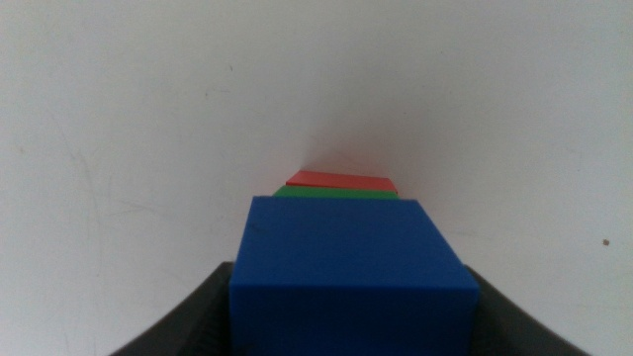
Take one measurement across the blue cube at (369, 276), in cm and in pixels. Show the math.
Actual size: about 5.3 cm
Edges: (232, 276), (471, 276)
Size in the image = 471 - 232 = 239 px
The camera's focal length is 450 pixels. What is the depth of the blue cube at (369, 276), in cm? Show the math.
Distance = focal length * actual size / size in the image = 450 * 5.3 / 239 = 10.0 cm
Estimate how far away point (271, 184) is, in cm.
24.3
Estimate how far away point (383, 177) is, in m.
0.241
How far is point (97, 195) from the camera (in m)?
0.248
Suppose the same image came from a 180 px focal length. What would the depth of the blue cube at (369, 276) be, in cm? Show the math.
Distance = focal length * actual size / size in the image = 180 * 5.3 / 239 = 4.0 cm
